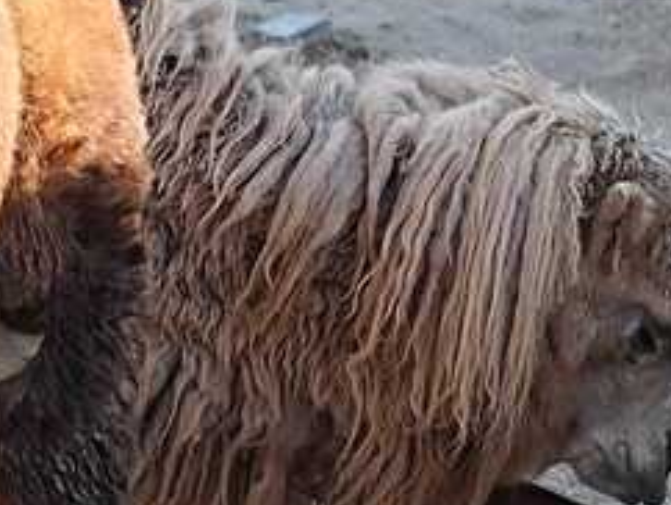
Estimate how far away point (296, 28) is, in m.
8.352
